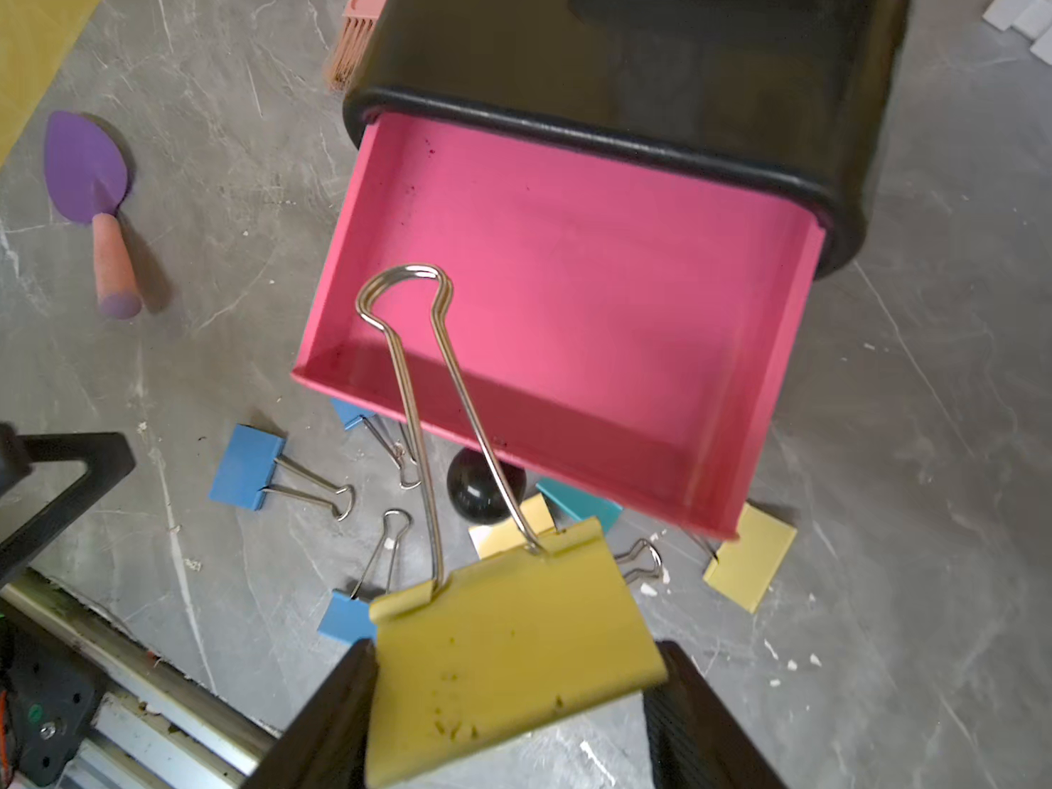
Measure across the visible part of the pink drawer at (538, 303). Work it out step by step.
True size ≈ 17.1 cm
Edge pixels: (333, 241), (781, 377)
Apparent size = √((781 − 333)² + (377 − 241)²) = 468 px
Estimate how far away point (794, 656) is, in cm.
27.6
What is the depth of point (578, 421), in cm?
19.6
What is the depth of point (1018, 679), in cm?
25.8
